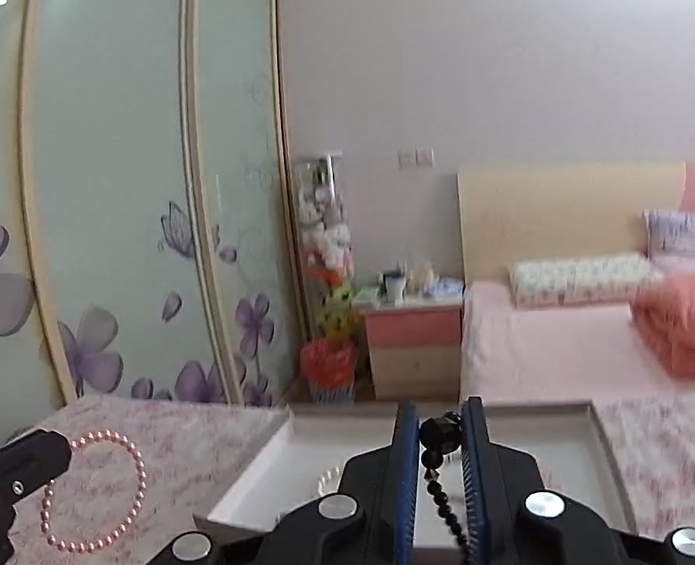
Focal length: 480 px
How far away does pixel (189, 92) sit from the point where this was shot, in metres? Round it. 1.62 metres
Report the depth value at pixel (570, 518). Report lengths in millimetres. 65 millimetres
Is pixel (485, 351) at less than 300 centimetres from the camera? yes
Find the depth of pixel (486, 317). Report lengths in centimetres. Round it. 179 centimetres
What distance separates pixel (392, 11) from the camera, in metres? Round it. 2.20 metres
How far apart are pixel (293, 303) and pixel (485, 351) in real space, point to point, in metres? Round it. 1.27 metres
